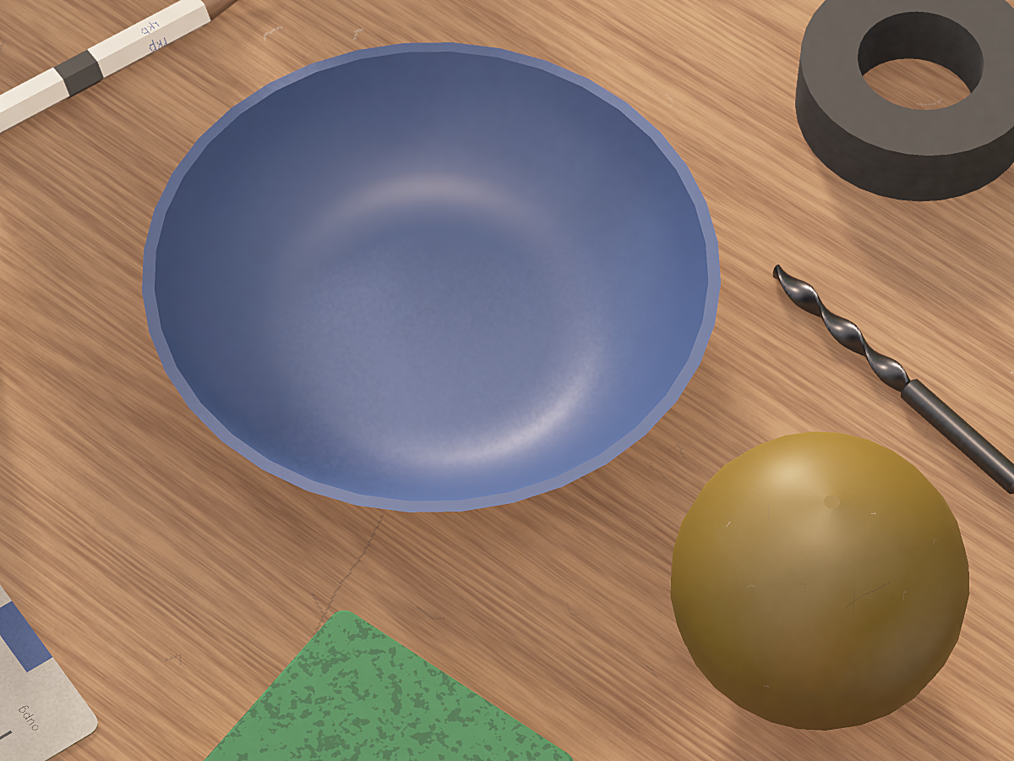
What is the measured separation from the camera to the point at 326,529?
2.723 ft

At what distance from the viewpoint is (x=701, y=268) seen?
841 millimetres

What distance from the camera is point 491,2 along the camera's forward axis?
921 mm

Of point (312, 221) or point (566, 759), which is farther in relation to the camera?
point (312, 221)

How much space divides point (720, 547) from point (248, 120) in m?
0.181

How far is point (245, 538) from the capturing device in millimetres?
828

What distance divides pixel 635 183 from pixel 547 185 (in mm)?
25

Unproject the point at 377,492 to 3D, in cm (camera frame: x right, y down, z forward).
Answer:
(-3.0, 2.6, 81.4)

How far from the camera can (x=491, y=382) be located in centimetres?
84.9

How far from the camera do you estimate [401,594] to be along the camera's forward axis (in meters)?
0.820

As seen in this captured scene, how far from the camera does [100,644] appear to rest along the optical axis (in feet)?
2.664

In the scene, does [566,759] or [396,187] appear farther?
[396,187]

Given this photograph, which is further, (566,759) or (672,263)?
(672,263)

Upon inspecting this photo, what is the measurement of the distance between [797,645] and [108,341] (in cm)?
20.3

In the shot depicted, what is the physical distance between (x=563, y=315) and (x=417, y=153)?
0.193 feet

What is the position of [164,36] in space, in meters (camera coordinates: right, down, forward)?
(-0.089, -0.089, 0.905)

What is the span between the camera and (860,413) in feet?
2.787
